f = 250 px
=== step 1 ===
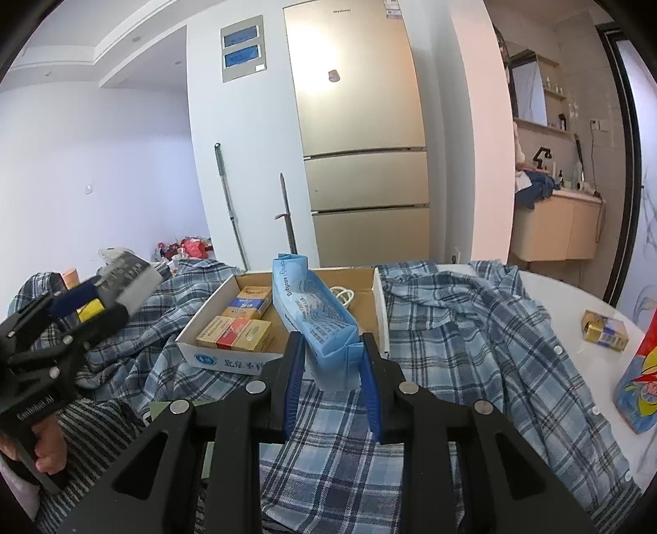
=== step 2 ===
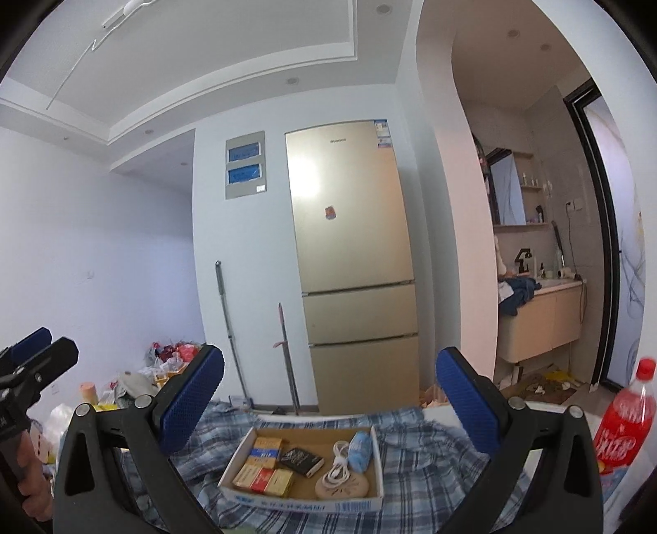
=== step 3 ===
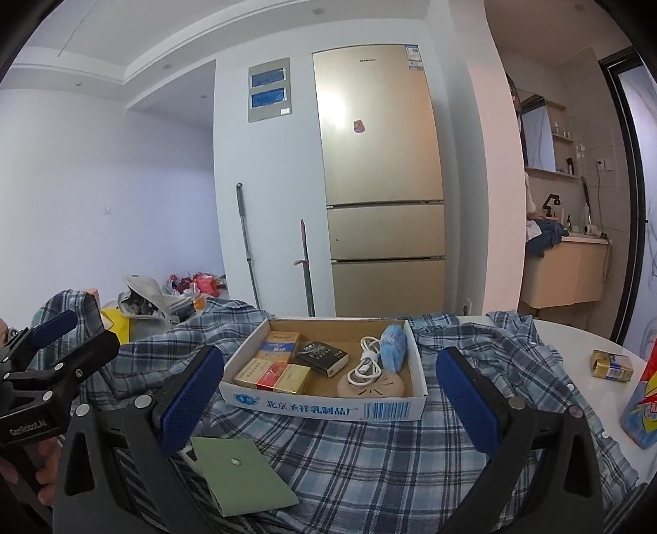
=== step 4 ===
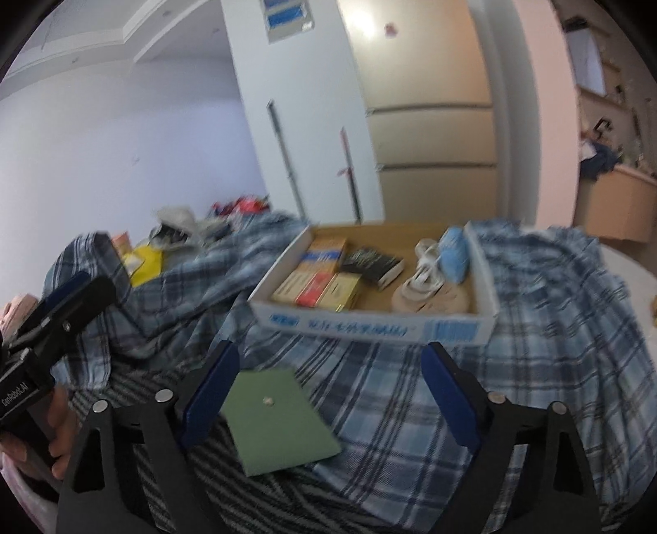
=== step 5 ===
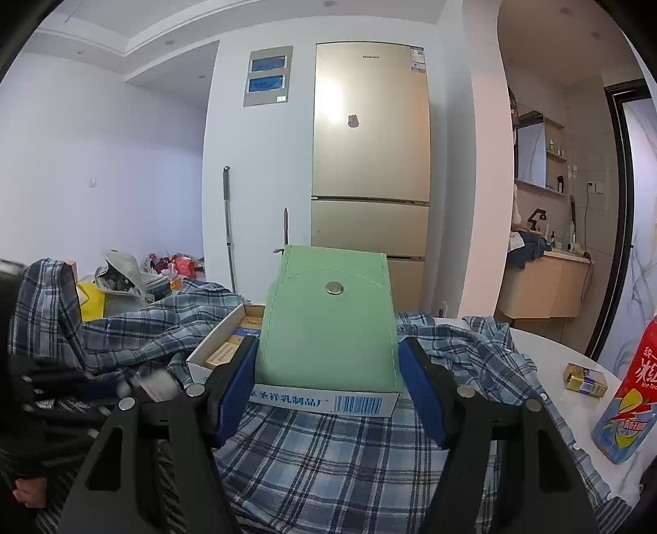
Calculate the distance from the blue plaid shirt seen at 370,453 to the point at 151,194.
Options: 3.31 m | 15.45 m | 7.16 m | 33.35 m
3.31 m

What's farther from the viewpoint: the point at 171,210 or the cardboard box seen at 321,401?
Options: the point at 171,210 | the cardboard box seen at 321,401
the point at 171,210

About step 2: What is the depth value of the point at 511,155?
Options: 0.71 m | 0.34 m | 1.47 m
1.47 m

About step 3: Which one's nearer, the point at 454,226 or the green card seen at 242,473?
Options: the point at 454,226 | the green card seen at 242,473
the green card seen at 242,473

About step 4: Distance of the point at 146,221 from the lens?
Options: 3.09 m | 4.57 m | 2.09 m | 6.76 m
2.09 m

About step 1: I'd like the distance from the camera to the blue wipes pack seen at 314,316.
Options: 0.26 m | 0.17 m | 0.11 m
0.11 m

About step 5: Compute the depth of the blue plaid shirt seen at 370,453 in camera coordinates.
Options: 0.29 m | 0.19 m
0.19 m

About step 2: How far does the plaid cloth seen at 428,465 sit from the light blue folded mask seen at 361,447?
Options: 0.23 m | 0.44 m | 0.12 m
0.12 m

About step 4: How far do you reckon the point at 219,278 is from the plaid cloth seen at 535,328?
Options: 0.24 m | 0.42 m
0.42 m

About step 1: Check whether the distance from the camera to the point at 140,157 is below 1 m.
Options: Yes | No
No

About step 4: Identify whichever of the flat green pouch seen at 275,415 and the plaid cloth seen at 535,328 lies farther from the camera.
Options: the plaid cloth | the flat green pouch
the plaid cloth

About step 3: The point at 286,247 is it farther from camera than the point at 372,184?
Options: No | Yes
Yes

